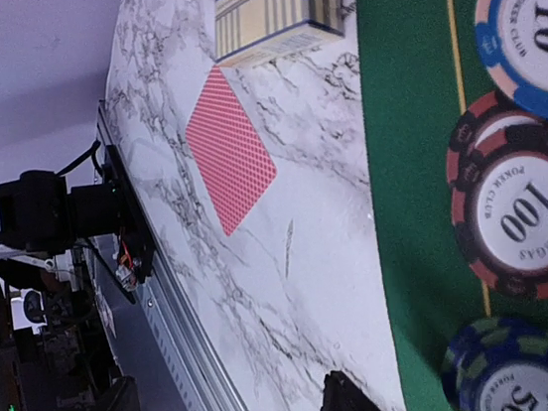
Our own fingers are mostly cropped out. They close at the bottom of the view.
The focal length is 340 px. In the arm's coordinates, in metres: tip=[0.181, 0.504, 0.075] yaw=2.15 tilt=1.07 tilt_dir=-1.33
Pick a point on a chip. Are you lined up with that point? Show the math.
Chip: pixel (501, 204)
Where the gripper would land, going straight down: (360, 338)
Gap right in the image: about 0.051 m
Gap up in the image: about 0.058 m
Image right, in the arm's axes = (cos(yaw), sin(yaw)) = (cos(2.15), sin(2.15)) = (-0.547, 0.837)
Image up, in the arm's axes = (-sin(yaw), cos(yaw)) = (-0.837, -0.547)
Move = gap right * image right + gap up * image up = 0.051 * (-0.547, 0.837) + 0.058 * (-0.837, -0.547) = (-0.076, 0.011) m
Goal = tip + move = (0.181, 0.504) + (-0.076, 0.011) = (0.105, 0.515) m
Length of the move = sqrt((-0.076)^2 + 0.011^2) = 0.077 m
Lined up (within 0.02 m)? 0.077 >= 0.02, so no
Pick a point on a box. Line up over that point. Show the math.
Box: pixel (266, 22)
Where the gripper would land, going straight down: (360, 338)
Gap right in the image: about -0.030 m
Gap up in the image: about 0.122 m
Image right, in the arm's axes = (cos(yaw), sin(yaw)) = (cos(2.15), sin(2.15)) = (-0.547, 0.837)
Image up, in the arm's axes = (-sin(yaw), cos(yaw)) = (-0.837, -0.547)
Move = gap right * image right + gap up * image up = -0.030 * (-0.547, 0.837) + 0.122 * (-0.837, -0.547) = (-0.086, -0.092) m
Goal = tip + move = (0.181, 0.504) + (-0.086, -0.092) = (0.095, 0.412) m
Length of the move = sqrt((-0.086)^2 + (-0.092)^2) = 0.126 m
Lined up before the move (within 0.02 m)? 0.126 >= 0.02, so no
